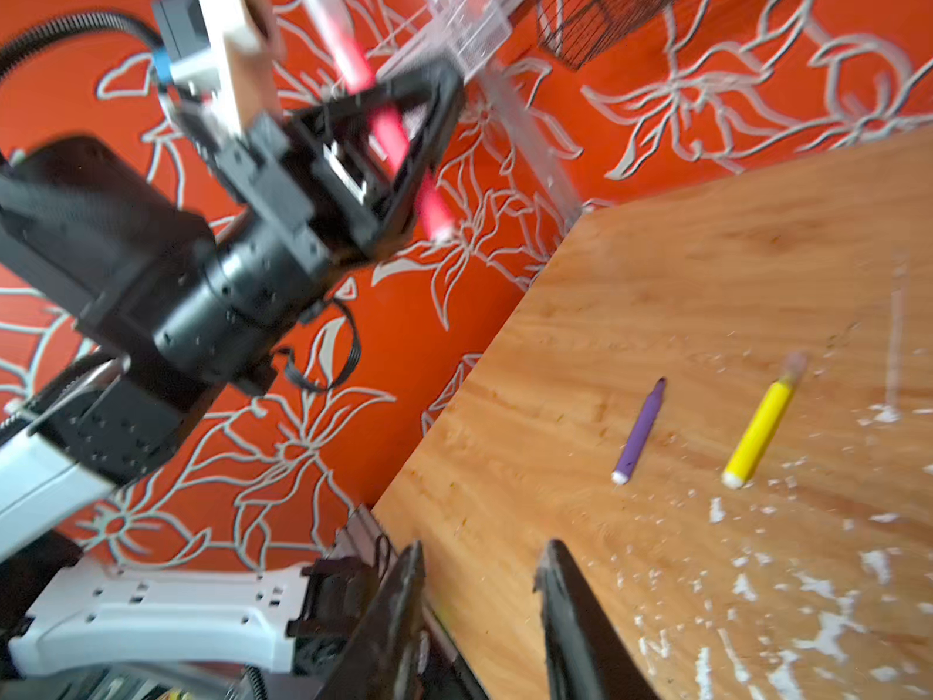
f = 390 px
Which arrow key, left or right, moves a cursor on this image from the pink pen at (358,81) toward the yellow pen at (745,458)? right
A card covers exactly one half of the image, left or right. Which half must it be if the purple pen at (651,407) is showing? left
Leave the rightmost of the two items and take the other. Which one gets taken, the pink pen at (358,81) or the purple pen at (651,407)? the pink pen
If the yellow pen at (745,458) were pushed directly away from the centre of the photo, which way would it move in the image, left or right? right
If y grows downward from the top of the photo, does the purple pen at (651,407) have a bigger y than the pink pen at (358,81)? yes
